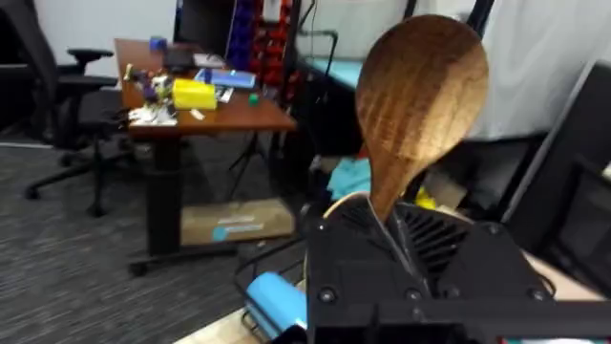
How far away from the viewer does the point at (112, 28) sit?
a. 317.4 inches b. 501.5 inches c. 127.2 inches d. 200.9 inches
c

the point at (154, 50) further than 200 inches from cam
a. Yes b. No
b

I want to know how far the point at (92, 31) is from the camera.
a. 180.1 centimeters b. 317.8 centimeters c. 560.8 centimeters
b

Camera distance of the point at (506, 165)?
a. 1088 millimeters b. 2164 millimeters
b

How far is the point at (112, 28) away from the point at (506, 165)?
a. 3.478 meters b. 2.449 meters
a

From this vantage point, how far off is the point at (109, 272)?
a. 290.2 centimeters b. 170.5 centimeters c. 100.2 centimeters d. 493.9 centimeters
b

